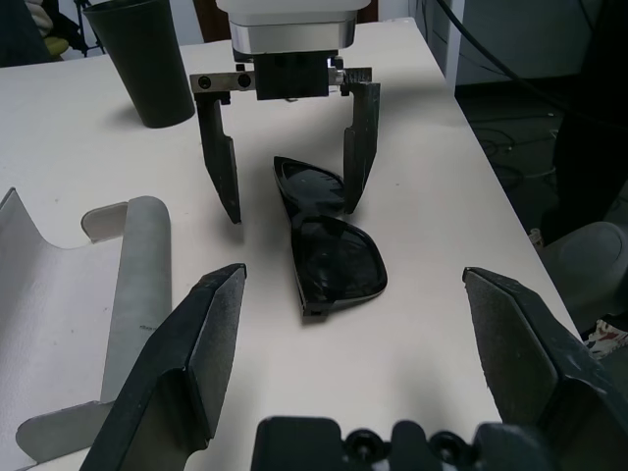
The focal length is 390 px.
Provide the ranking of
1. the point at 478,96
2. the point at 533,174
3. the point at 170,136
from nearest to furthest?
the point at 170,136 → the point at 533,174 → the point at 478,96

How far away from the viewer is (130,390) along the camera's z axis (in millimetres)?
70

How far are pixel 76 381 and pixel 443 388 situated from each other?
0.545 ft

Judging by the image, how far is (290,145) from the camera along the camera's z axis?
1.129ft

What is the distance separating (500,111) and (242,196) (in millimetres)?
1873

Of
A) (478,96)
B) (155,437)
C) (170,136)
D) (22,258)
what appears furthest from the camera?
(478,96)

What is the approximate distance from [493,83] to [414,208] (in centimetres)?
198.8

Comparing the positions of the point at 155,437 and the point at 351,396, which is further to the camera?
the point at 351,396

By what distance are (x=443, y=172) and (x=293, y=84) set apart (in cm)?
13.9

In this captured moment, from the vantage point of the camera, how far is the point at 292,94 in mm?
195

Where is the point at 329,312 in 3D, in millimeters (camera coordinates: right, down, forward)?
(7, 39, 195)

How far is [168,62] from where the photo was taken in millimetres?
386

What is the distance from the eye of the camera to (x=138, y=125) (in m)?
0.435

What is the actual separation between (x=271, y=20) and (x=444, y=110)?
24.4 centimetres

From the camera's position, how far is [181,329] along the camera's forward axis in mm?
85

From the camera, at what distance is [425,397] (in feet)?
0.507

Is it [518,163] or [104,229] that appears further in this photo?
[518,163]

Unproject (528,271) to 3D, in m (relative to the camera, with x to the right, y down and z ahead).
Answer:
(0.110, 0.018, 0.197)

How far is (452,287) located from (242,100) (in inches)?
13.83

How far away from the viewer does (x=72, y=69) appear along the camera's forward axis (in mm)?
699

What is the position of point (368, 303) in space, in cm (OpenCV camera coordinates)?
(2.7, 3.4, 19.6)

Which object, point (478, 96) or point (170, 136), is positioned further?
point (478, 96)

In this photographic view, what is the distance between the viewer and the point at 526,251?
20.9 cm
